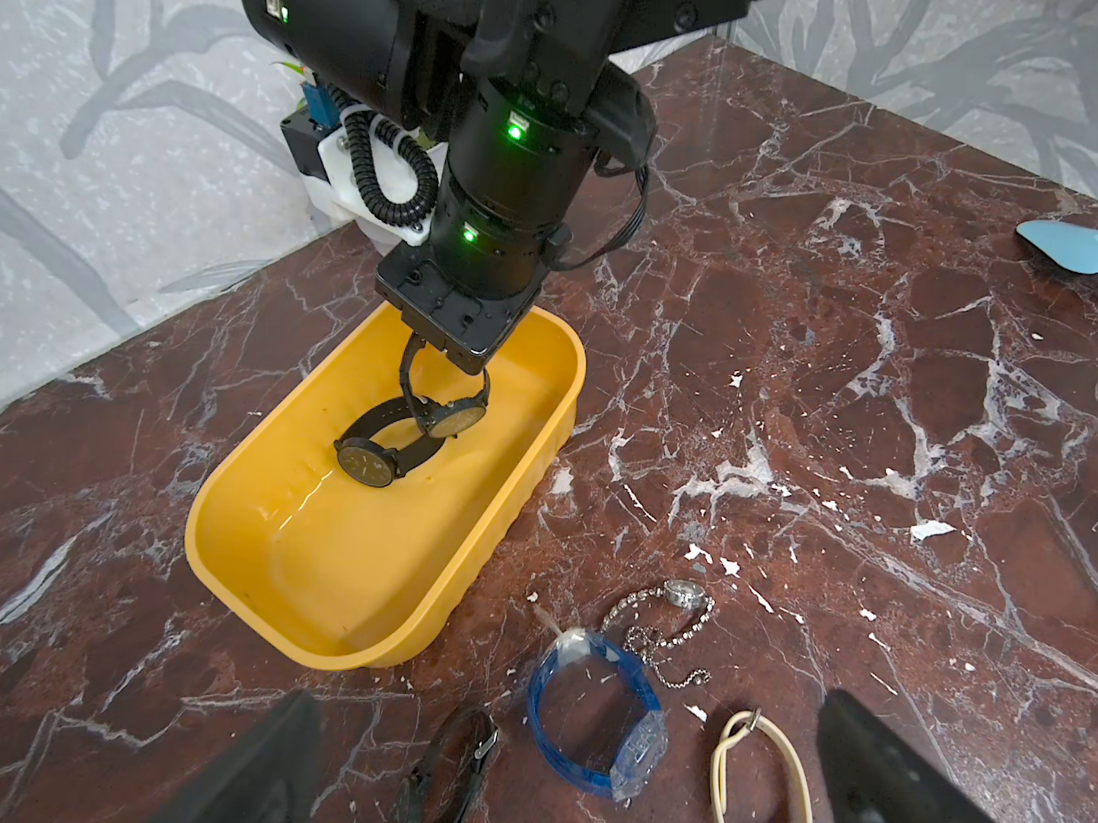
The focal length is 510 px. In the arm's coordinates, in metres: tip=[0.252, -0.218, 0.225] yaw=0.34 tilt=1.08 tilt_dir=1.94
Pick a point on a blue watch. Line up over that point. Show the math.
Blue watch: at (594, 719)
Where the gripper would land: (594, 776)
Offset right in the picture ≈ 0.000 m
Offset up in the picture ≈ 0.027 m
Picture right, in the arm's axes = (cos(yaw), sin(yaw)) = (cos(0.34), sin(0.34)) = (0.943, 0.333)
Picture up, in the arm's axes = (-sin(yaw), cos(yaw)) = (-0.333, 0.943)
Move = offset right × picture right + offset up × picture up = 0.000 × (0.943, 0.333) + 0.027 × (-0.333, 0.943) = (-0.009, 0.025) m
Goal = tip + move = (0.252, -0.218) + (-0.009, 0.025) = (0.243, -0.193) m
Distance to move = √((-0.009)² + 0.025²) = 0.027 m
Lined up to begin with (within 0.02 m)? 0.027 ≥ 0.02, so no
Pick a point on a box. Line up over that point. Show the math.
Box: at (370, 575)
Where the gripper would land: (594, 776)
Offset right in the picture ≈ -0.145 m
Offset up in the picture ≈ 0.104 m
Picture right, in the arm's axes = (cos(yaw), sin(yaw)) = (cos(0.34), sin(0.34)) = (0.943, 0.333)
Picture up, in the arm's axes = (-sin(yaw), cos(yaw)) = (-0.333, 0.943)
Move = offset right × picture right + offset up × picture up = -0.145 × (0.943, 0.333) + 0.104 × (-0.333, 0.943) = (-0.171, 0.050) m
Goal = tip + move = (0.252, -0.218) + (-0.171, 0.050) = (0.081, -0.168) m
Distance to move = √((-0.171)² + 0.050²) = 0.178 m
Lined up to begin with (within 0.02 m)? 0.178 ≥ 0.02, so no
